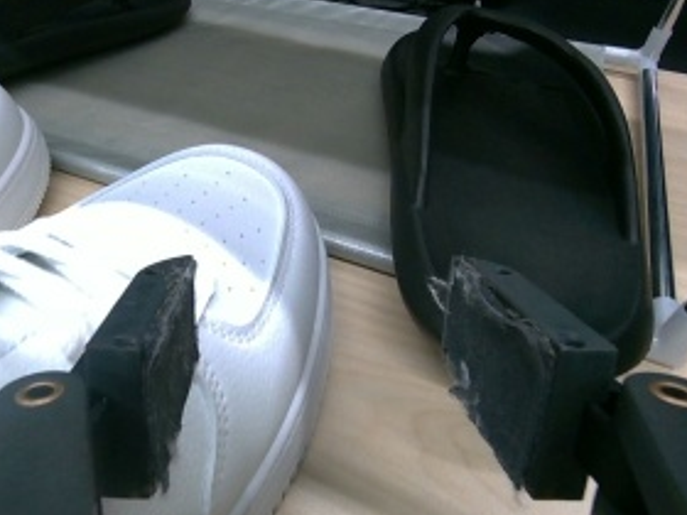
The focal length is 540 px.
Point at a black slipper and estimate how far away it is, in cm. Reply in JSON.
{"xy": [511, 148], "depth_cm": 25.3}
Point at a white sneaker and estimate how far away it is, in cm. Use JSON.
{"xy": [236, 229], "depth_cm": 16.7}
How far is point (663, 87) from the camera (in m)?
0.358
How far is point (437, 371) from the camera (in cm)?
19.8
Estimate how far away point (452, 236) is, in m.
0.197
